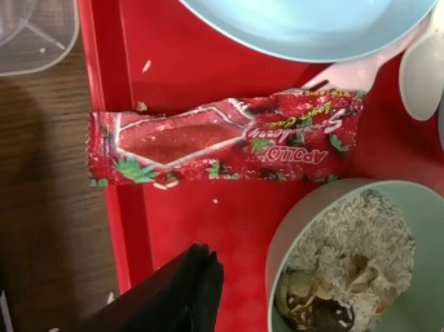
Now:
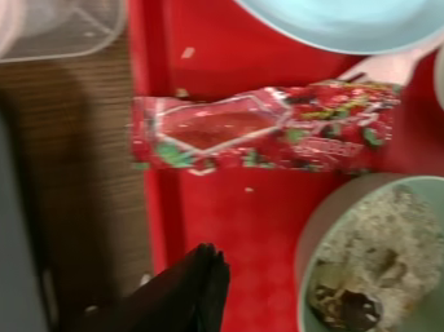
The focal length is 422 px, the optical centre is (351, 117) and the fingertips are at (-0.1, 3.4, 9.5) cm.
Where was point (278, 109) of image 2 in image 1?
[241, 119]
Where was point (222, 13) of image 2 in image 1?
[180, 25]
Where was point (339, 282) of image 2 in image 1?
[310, 289]
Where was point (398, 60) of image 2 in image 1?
[361, 66]
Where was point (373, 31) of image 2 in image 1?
[335, 39]
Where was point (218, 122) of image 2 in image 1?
[180, 135]
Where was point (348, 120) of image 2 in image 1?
[314, 128]
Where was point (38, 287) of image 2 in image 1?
out of view
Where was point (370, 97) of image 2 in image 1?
[335, 104]
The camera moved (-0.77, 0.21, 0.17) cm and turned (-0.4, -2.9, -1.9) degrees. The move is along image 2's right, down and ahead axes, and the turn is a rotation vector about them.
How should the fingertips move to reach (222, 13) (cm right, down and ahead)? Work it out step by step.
In image 1: (180, 25)
Lens distortion: small
Without the rotation = (180, 25) rotated by (0.4, 2.9, 1.9) degrees = (207, 18)
Shift in x = 207 − 222 = -15 px
Pixels from centre = 207 − 351 = -144 px
Depth = (focal length × move right − pixels from centre × move ahead) ÷ shift = (422 × (-0.77) − (-144) × 0.17) ÷ (-15) = (-324.94 − (-24.48)) ÷ (-15) = -300.46 ÷ (-15) = 20.0 cm
Right of the camera = (x − centre x) × depth ÷ focal length = (222 − 351) × 20.0 ÷ 422 = -6.1 cm
Down from the camera = (y − centre y) × depth ÷ focal length = (13 − 117) × 20.0 ÷ 422 = -4.9 cm
Offset = (right, down, depth) − fingertips = (-6.1, -4.9, 20.0) − (-0.1, 3.4, 9.5) = (-6.0, -8.3, 10.5) cm
Would closing now pinch that exact spot? no
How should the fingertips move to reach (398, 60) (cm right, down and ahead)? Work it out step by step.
In image 1: (361, 66)
Lens distortion: small
Without the rotation = (361, 66) rotated by (0.4, 2.9, 1.9) degrees = (384, 64)
Shift in x = 384 − 398 = -14 px
Pixels from centre = 384 − 351 = 33 px
Depth = (focal length × move right − pixels from centre × move ahead) ÷ shift = (422 × (-0.77) − 33 × 0.17) ÷ (-14) = (-324.94 − 5.61) ÷ (-14) = -330.55 ÷ (-14) = 23.6 cm
Right of the camera = (x − centre x) × depth ÷ focal length = (398 − 351) × 23.6 ÷ 422 = 2.6 cm
Down from the camera = (y − centre y) × depth ÷ focal length = (60 − 117) × 23.6 ÷ 422 = -3.2 cm
Offset = (right, down, depth) − fingertips = (2.6, -3.2, 23.6) − (-0.1, 3.4, 9.5) = (2.7, -6.6, 14.1) cm
Would closing now pinch that exact spot? no
